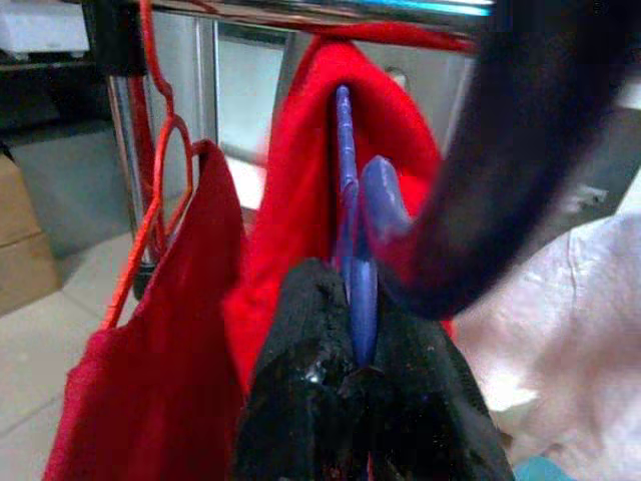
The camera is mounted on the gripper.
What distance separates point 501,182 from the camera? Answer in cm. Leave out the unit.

5.7

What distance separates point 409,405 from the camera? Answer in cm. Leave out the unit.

6.0

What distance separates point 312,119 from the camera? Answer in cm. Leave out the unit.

12.7

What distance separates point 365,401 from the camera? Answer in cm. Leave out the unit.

6.1

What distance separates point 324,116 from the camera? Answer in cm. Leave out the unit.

12.9

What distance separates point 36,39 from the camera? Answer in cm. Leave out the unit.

85.4

